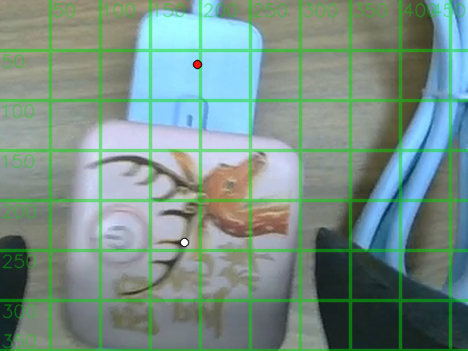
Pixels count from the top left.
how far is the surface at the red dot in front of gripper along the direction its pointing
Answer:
Approx. 0.073 meters
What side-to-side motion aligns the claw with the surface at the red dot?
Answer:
0.008 meters right
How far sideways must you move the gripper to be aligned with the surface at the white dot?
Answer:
0.004 meters right
